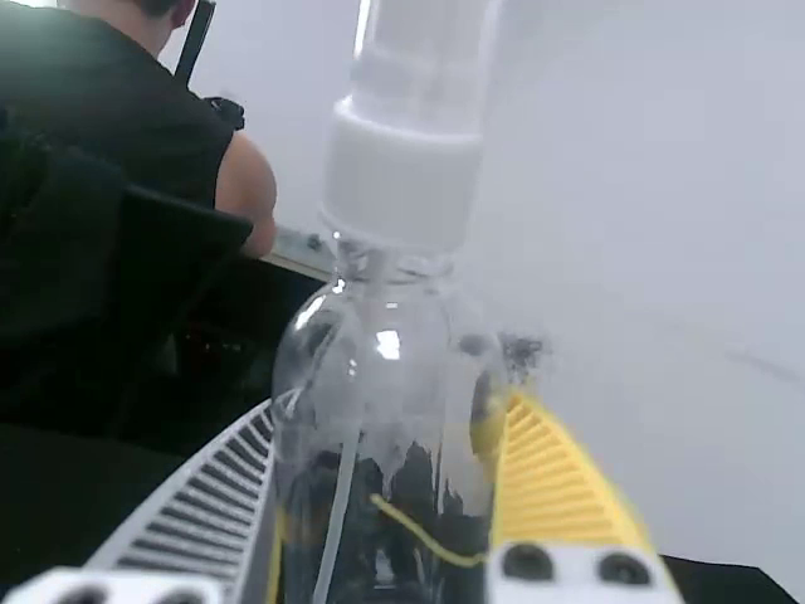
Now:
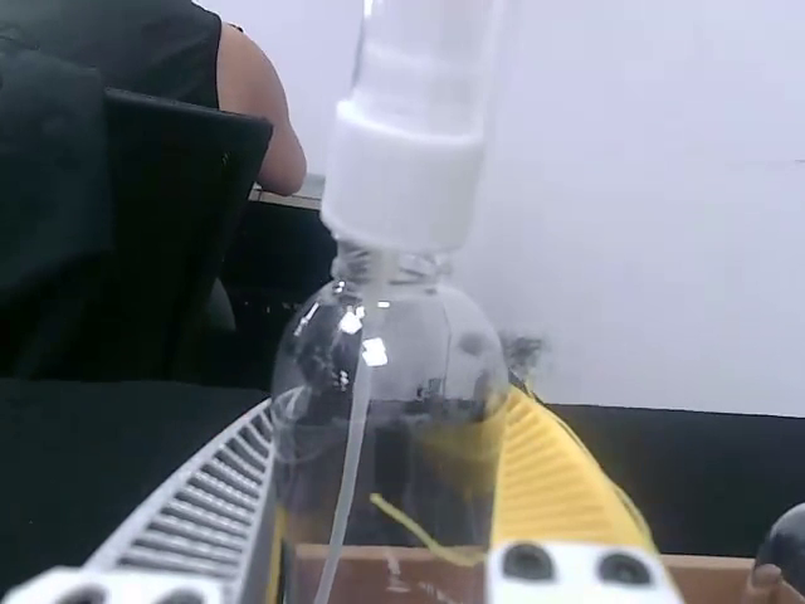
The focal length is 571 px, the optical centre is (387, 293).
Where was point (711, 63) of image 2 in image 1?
[612, 225]
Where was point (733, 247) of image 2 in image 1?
[605, 381]
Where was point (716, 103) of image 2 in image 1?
[610, 259]
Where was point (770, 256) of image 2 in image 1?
[630, 395]
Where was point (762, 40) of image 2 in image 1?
[653, 219]
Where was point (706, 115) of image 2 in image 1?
[602, 266]
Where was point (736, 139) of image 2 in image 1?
[620, 292]
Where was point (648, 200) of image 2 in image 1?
[548, 324]
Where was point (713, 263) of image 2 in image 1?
[588, 390]
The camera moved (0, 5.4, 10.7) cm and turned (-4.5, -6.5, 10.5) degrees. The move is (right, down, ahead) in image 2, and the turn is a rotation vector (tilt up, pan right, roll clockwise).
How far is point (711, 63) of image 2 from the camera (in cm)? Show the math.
Match in image 1: (612, 225)
Lens distortion: small
Corrected for the turn = (612, 225) rotated by (4.5, 6.5, -10.5) degrees = (673, 125)
Shift in y = 125 - 63 = 62 px
Pixels from centre = 125 - 293 = -168 px
Depth = (focal length · move down - pixels from centre · move ahead) / shift = (571 · 5.4 - (-168) · 10.7) / 62 = (3083.4 - (-1797.6)) / 62 = 4881 / 62 = 78.7 cm
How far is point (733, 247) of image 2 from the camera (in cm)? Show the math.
Match in image 1: (605, 381)
Lens distortion: small
Corrected for the turn = (605, 381) rotated by (4.5, 6.5, -10.5) degrees = (690, 290)
Shift in x = 690 - 733 = -43 px
Pixels from centre = 690 - 387 = 303 px
Depth = (focal length · move right - pixels from centre · move ahead) / shift = (571 · 0 - 303 · 10.7) / (-43) = (0 - 3242.1) / (-43) = -3242.1 / (-43) = 75.4 cm
